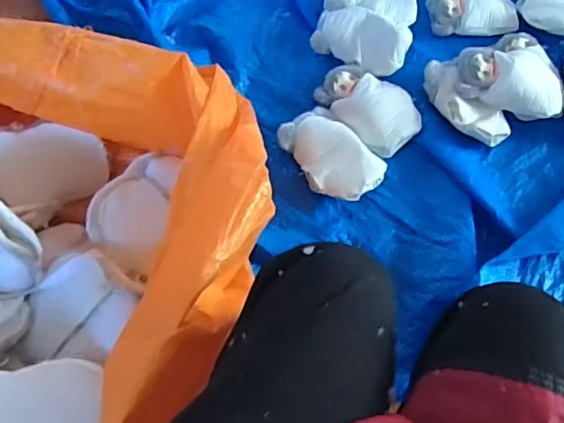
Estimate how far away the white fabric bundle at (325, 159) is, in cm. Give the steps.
Edge pixels: (281, 124), (360, 197)
Actual span ≈ 18.2 cm
Span in pixels = √((360 − 281)² + (197 − 124)²) = 108 px
Focal length ≈ 540 px
Depth = focal length × actual span ÷ span in pixels = 540 × 18.2 ÷ 108 = 91.0 cm
